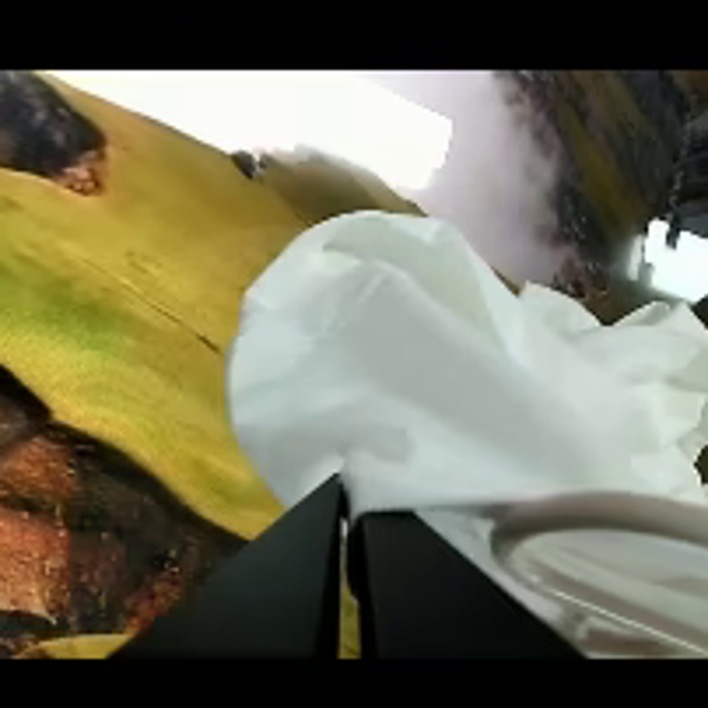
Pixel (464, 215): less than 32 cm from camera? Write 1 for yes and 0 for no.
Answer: 0
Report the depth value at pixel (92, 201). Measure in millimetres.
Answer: 323 mm
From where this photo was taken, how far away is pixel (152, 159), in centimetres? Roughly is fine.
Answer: 33 cm
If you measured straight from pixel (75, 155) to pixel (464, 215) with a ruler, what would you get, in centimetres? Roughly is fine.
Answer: 19 cm
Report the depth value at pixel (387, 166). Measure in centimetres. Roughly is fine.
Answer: 39 cm
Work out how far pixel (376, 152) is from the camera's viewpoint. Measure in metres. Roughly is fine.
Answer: 0.39 m
